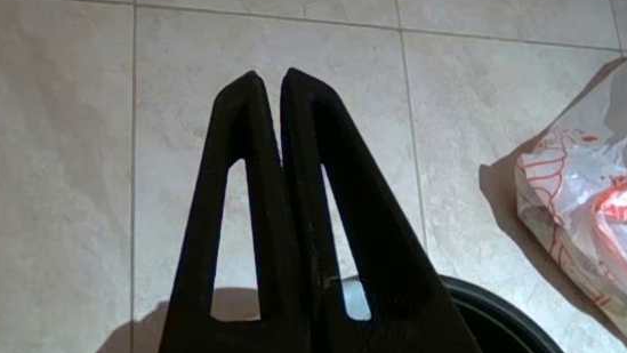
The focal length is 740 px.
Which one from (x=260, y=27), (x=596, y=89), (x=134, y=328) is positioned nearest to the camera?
(x=134, y=328)

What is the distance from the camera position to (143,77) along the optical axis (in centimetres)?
75.5

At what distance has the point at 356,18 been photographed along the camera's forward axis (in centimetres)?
86.7

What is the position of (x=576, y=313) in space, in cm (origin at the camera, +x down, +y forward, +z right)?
(14.1, 83.6, 26.9)

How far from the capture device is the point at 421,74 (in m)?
0.871

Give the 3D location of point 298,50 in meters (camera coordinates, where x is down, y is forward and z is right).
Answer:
(-0.140, 0.828, -0.020)

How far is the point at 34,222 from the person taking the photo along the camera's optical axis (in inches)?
26.48

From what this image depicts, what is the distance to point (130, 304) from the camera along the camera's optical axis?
683 millimetres

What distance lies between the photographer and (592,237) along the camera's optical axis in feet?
2.420

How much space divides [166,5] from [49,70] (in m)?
0.149

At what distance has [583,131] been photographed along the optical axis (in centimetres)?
86.6

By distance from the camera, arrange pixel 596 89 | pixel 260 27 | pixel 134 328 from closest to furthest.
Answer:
1. pixel 134 328
2. pixel 260 27
3. pixel 596 89

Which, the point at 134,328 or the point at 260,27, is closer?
the point at 134,328

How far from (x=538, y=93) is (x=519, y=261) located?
21.0 centimetres

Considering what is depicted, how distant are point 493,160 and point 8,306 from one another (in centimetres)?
53.6

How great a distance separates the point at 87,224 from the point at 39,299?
0.082 metres

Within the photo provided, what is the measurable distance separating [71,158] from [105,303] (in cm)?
14.4

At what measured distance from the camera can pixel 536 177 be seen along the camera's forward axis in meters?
0.774

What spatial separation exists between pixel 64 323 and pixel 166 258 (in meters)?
0.112

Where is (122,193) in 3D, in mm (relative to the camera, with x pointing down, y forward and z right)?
(17, 711, -187)

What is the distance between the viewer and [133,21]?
2.527 ft

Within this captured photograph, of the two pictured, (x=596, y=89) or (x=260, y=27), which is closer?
(x=260, y=27)
